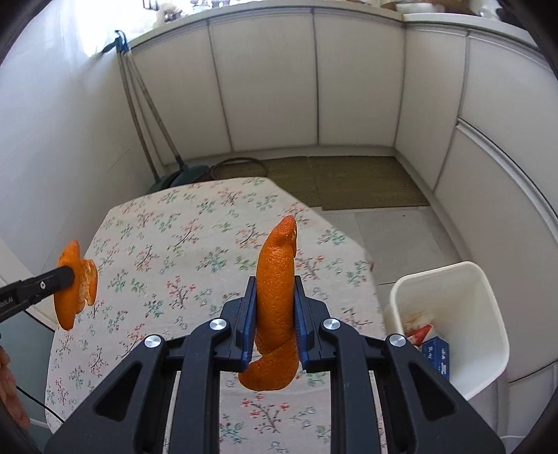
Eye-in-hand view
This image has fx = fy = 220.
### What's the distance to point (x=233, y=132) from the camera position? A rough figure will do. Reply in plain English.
From where the picture was taken, point (x=233, y=132) is about 90 cm away.

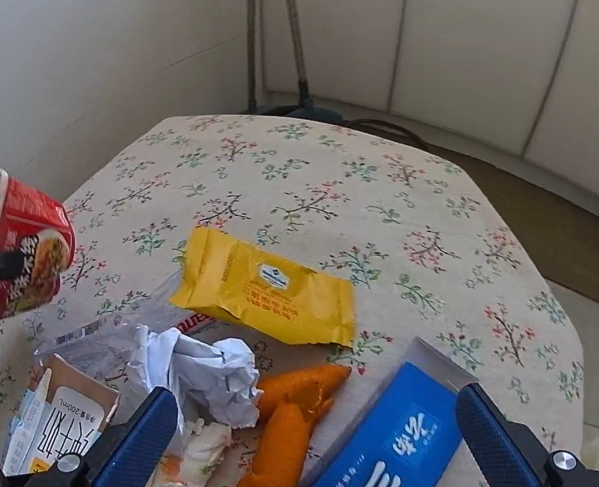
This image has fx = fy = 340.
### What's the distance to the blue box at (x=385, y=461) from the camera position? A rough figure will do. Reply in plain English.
From where the picture was taken, the blue box at (x=385, y=461) is about 15 cm away.

